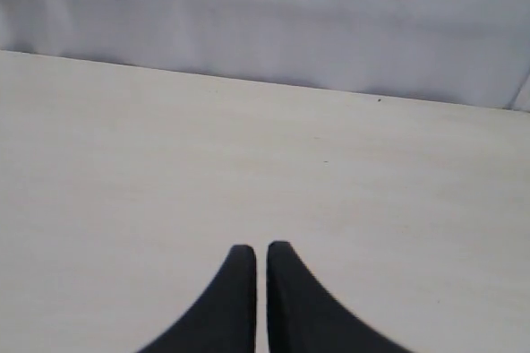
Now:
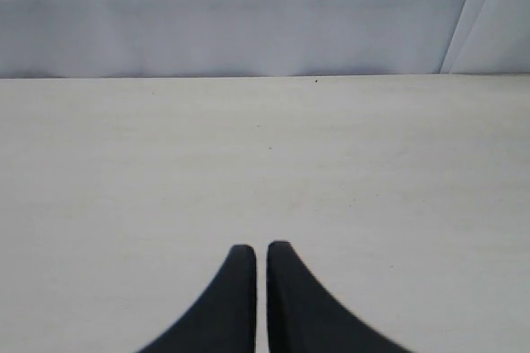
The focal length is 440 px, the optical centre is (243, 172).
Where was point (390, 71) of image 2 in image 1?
[458, 100]
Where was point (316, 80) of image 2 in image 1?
[379, 99]
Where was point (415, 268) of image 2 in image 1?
[465, 305]
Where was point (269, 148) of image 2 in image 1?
[326, 161]
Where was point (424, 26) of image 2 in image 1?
[501, 60]
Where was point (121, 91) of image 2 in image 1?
[186, 86]
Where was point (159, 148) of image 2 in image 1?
[218, 145]
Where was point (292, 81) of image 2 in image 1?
[354, 97]
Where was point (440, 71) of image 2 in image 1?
[511, 107]
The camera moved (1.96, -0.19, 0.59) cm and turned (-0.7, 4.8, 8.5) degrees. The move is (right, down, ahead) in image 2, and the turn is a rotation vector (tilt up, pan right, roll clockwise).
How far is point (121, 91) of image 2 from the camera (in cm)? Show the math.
In image 1: (186, 86)
Lens distortion: small
Corrected for the turn = (186, 86) rotated by (0.7, -4.8, -8.5) degrees = (135, 91)
Shift in x = 135 - 121 = 14 px
Pixels from centre = 135 - 243 = -108 px
Depth = (focal length × move right - pixels from centre × move ahead) / shift = (440 × 1.96 - (-108) × 0.59) / 14 = (862.4 - (-63.72)) / 14 = 926.12 / 14 = 66.2 cm
